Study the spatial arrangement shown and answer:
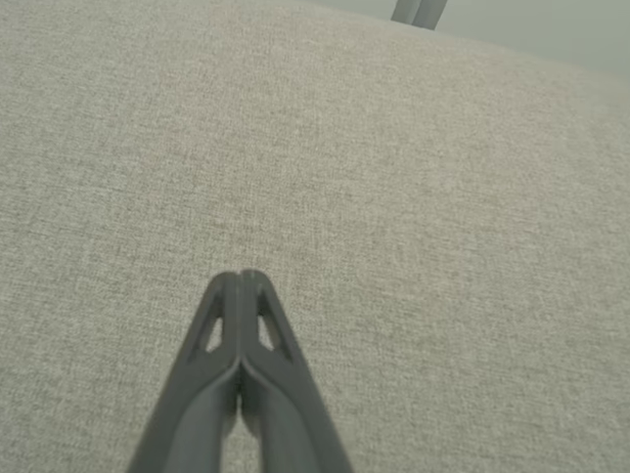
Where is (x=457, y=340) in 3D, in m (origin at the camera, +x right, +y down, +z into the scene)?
(0.050, 0.037, 0.185)

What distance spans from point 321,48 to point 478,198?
5.79 inches

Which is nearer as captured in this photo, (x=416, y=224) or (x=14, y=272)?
(x=14, y=272)

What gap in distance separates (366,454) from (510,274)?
10.3 cm

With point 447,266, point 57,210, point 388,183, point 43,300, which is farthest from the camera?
point 388,183

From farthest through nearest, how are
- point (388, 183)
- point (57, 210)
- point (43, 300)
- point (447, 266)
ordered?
point (388, 183)
point (447, 266)
point (57, 210)
point (43, 300)

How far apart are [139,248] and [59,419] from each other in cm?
6.6

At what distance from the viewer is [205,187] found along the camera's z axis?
0.667ft

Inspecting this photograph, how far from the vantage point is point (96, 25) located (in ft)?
0.919

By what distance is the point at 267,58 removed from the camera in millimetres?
295

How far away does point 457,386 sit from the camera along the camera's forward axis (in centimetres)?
17.3

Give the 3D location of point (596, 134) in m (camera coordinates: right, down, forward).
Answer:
(0.165, -0.060, 0.325)

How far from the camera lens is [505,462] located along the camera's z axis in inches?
6.33

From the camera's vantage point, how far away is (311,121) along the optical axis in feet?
0.841

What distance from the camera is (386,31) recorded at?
0.388 metres

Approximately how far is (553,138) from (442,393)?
194mm

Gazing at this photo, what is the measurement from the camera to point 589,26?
0.765 metres

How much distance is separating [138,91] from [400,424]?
0.190m

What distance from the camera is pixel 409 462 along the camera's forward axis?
152 millimetres

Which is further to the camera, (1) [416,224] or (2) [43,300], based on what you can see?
(1) [416,224]

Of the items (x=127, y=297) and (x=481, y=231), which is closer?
(x=127, y=297)

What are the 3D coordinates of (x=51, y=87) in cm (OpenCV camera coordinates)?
(-12.4, -7.2, 22.4)
